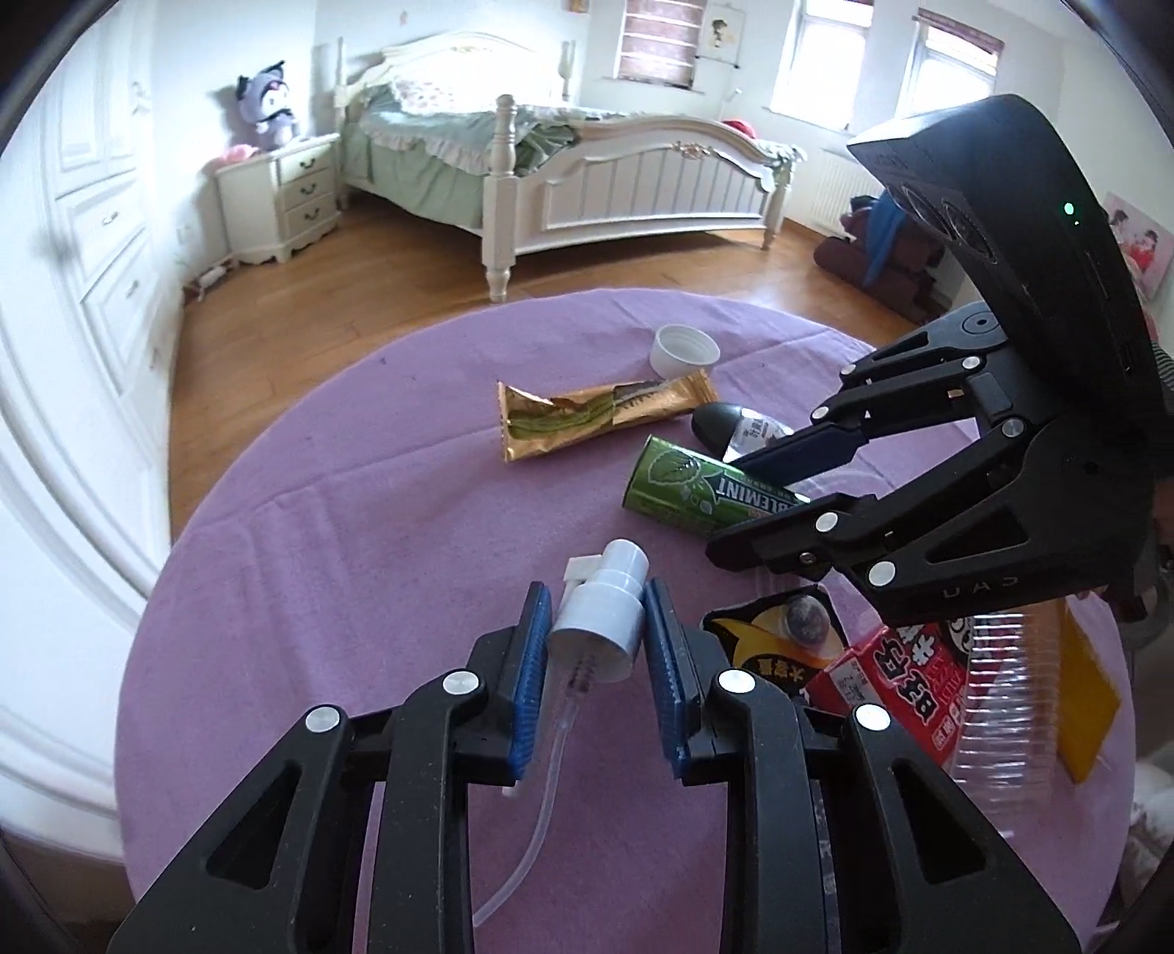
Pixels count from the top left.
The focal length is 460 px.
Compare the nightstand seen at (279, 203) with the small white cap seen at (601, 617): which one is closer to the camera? The small white cap.
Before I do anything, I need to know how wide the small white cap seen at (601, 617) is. 1.8 centimetres.
